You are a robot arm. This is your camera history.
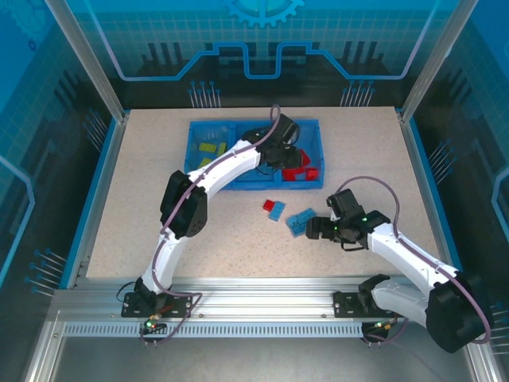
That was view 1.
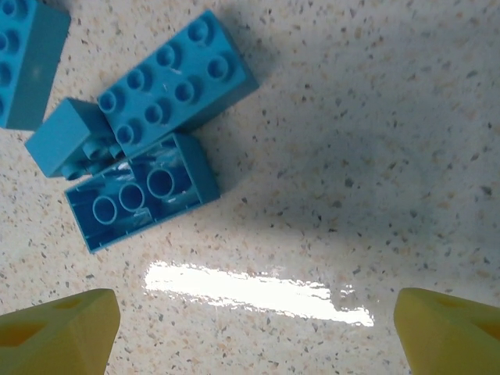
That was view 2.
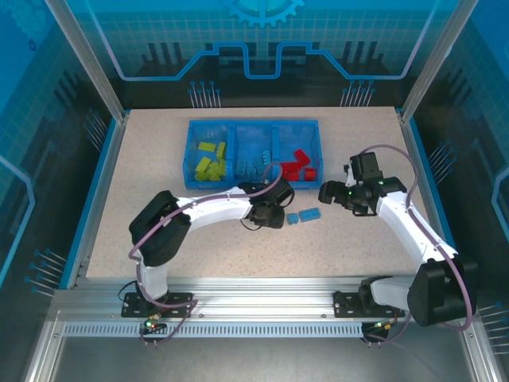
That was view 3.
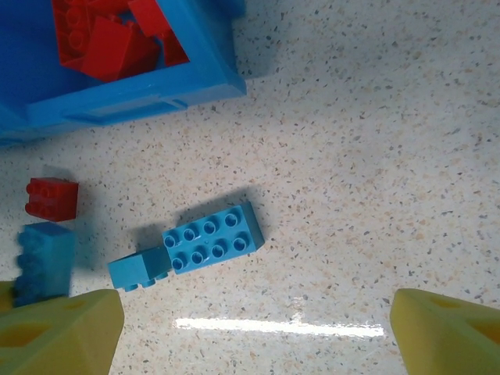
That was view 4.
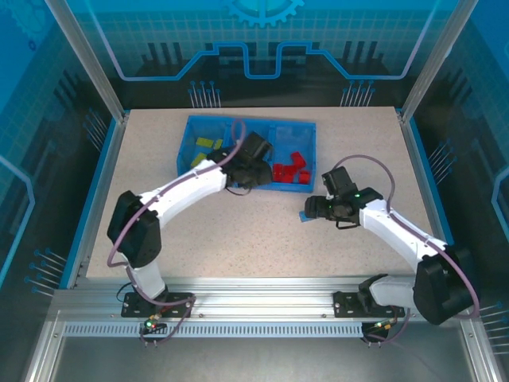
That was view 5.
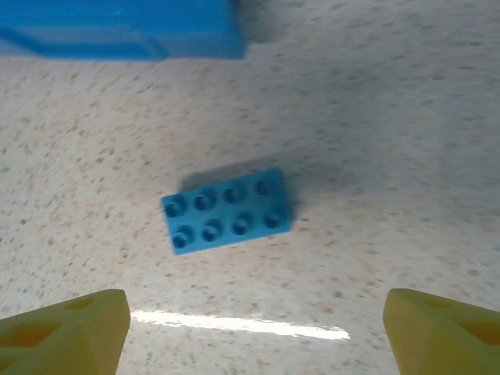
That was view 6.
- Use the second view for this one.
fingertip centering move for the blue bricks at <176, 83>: left 0.032 m, then up 0.057 m
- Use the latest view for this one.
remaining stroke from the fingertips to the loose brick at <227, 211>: 0.065 m
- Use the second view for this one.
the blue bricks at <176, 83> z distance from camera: 0.124 m
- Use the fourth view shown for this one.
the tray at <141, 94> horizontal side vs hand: left
